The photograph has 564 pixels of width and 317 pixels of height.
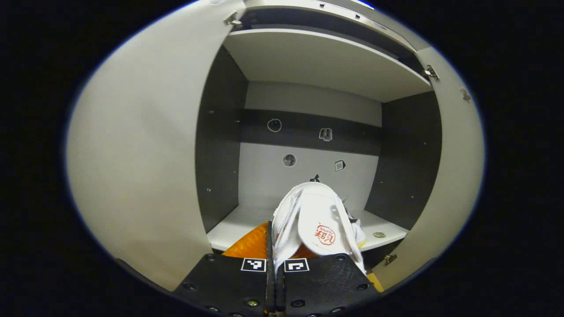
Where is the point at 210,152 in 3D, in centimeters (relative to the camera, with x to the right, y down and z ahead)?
(-11.9, -1.5, 21.7)

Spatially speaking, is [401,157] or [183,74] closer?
[183,74]

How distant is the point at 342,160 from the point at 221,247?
424 mm

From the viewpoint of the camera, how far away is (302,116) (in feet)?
1.278

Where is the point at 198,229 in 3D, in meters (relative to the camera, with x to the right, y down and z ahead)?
(-0.128, 0.122, 0.167)

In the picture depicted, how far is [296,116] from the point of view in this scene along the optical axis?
0.389m

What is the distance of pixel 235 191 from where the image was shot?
38.3 centimetres

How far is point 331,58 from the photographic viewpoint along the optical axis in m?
0.220

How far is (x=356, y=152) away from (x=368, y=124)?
4.75 inches

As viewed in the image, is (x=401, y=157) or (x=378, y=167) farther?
(x=378, y=167)

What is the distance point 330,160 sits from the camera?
42.3 cm

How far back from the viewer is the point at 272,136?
0.401 meters

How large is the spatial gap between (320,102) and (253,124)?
0.696 ft

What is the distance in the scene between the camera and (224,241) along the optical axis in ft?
0.678

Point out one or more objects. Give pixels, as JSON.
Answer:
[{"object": "white shoe", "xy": [315, 220]}]

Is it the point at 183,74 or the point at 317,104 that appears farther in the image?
the point at 317,104

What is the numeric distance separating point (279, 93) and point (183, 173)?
352mm

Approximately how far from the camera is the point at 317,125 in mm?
396
